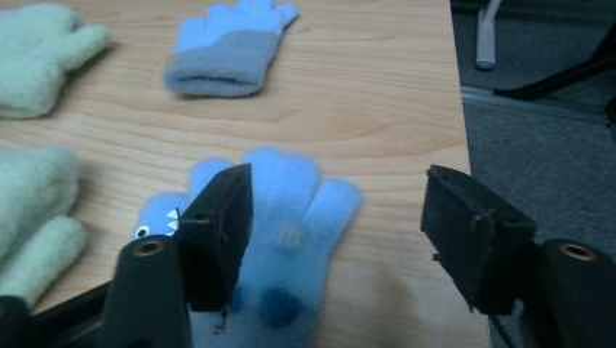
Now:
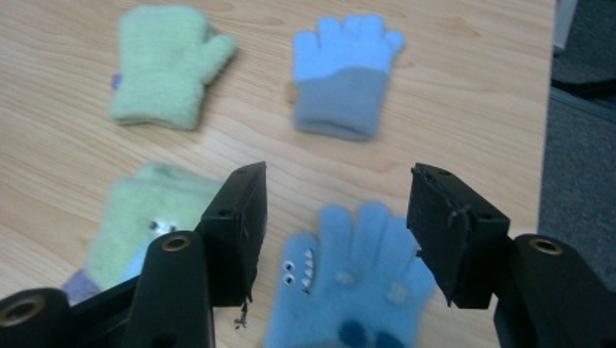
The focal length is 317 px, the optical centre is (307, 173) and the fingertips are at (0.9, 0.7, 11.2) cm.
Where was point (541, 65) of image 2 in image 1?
[442, 13]
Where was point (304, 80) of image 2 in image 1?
[185, 50]
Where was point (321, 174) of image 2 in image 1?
[202, 134]
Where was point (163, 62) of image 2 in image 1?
[11, 50]
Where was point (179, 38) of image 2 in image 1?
[38, 29]
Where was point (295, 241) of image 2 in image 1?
[156, 206]
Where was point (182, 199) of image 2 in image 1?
out of view
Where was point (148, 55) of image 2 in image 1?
out of view
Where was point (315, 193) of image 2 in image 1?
[192, 153]
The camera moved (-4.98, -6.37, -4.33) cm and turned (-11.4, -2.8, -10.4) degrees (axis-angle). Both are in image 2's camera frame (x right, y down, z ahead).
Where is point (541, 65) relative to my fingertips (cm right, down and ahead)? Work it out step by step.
Match in image 1: (442, 13)
Lens distortion: small
With the camera's turn undone = (442, 13) rotated by (11.4, 2.8, 10.4) degrees = (517, -47)
Disparity in y = -47 - 65 = -112 px
Pixels from centre = -47 - 173 = -220 px
Depth = (focal length * move down - pixels from centre * move ahead) / disparity = (317 * (-6.37) - (-220) * (-4.33)) / (-112) = (-2019.29 - 952.6) / (-112) = -2971.89 / (-112) = 26.5 cm
Right of the camera ≈ 19.8 cm
Down from the camera ≈ -9.1 cm
From the fingertips = (right, down, depth) - fingertips = (19.8, -9.1, 26.5) - (0.9, 0.7, 11.2) = (18.9, -9.8, 15.3) cm
Between the fingers? no
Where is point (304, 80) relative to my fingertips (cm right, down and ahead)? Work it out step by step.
Match in image 1: (185, 50)
Lens distortion: small
With the camera's turn undone = (185, 50) rotated by (11.4, 2.8, 10.4) degrees = (222, -48)
Disparity in y = -48 - 80 = -128 px
Pixels from centre = -48 - 173 = -221 px
Depth = (focal length * move down - pixels from centre * move ahead) / disparity = (317 * (-6.37) - (-221) * (-4.33)) / (-128) = (-2019.29 - 956.93) / (-128) = -2976.22 / (-128) = 23.3 cm
Right of the camera = (x - centre x) * depth / focal length = (304 - 307) * 23.3 / 317 = -0.2 cm
Down from the camera = (y - centre y) * depth / focal length = (80 - 173) * 23.3 / 317 = -6.8 cm
From the fingertips = (right, down, depth) - fingertips = (-0.2, -6.8, 23.3) - (0.9, 0.7, 11.2) = (-1.1, -7.5, 12.1) cm
Between the fingers? no
